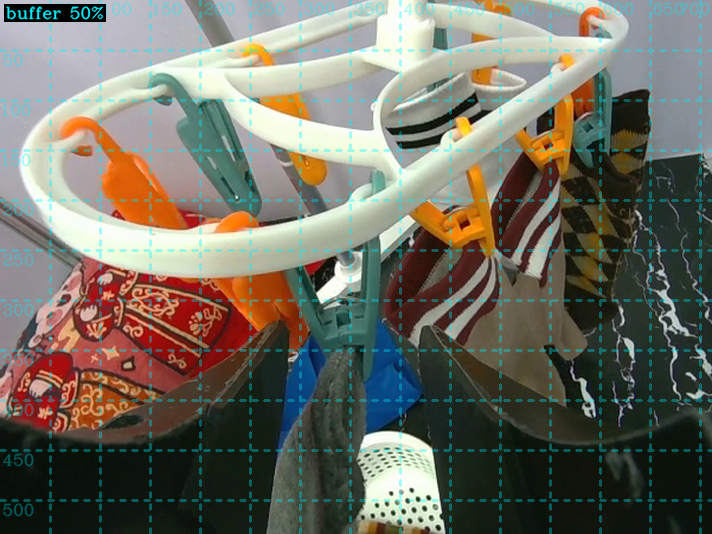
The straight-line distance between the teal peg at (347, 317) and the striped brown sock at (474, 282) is 6.2 cm.
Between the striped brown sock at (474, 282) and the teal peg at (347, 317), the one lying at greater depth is the striped brown sock.
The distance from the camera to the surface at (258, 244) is 11.0 cm.
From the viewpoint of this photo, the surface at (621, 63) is 54.6 cm away.
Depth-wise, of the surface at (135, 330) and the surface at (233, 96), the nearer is the surface at (233, 96).
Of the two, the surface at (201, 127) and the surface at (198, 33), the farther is the surface at (198, 33).
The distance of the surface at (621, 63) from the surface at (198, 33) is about 50.0 cm.
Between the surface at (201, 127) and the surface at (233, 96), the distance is 2.1 cm.
